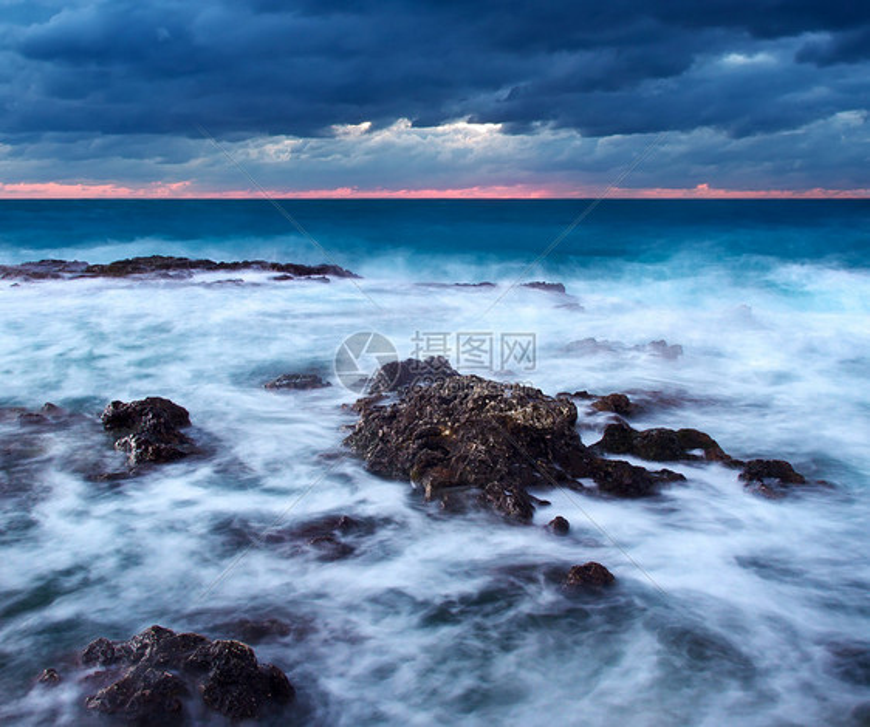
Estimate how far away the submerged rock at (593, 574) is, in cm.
463.3
